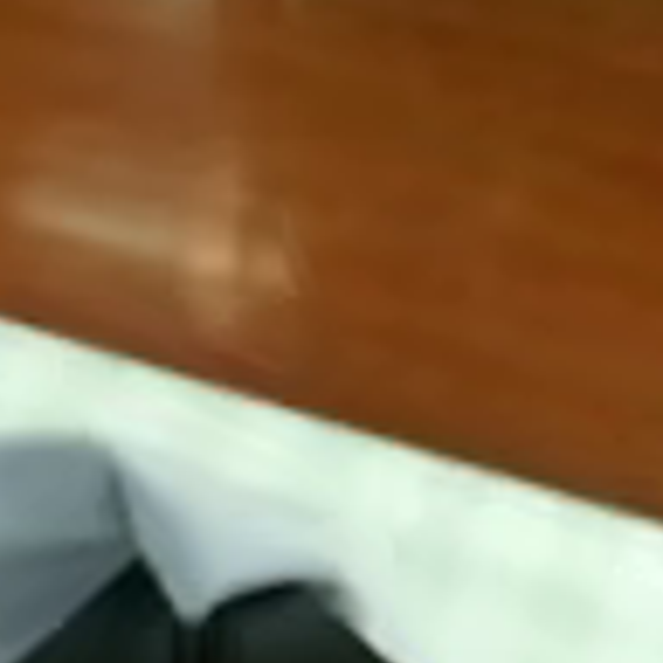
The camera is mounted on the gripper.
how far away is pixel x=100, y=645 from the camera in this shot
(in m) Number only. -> 0.157
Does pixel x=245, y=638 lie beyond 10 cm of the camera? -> yep
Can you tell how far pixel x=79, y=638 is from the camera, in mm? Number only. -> 159
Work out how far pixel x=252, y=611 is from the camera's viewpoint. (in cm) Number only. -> 17.0
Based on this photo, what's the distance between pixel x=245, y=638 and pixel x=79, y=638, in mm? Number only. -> 17
